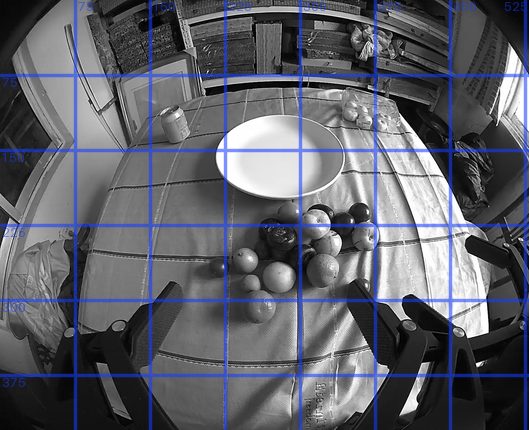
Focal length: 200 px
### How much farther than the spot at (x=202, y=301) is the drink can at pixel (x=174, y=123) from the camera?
13.3 centimetres more distance.

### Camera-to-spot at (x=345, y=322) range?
Close to 25.5 centimetres.

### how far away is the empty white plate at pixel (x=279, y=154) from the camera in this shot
I'd estimate 40.9 centimetres.

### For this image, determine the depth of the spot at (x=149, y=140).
Around 48.1 centimetres.

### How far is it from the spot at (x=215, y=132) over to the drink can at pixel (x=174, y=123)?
Best guess: 11.0 centimetres.

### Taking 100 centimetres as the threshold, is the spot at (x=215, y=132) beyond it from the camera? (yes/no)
No

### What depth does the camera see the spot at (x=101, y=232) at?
Roughly 33.8 centimetres from the viewpoint.

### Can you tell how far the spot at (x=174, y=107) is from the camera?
The depth is 41.4 centimetres.

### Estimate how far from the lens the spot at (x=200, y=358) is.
The camera is 24.1 centimetres from the spot at (x=200, y=358).

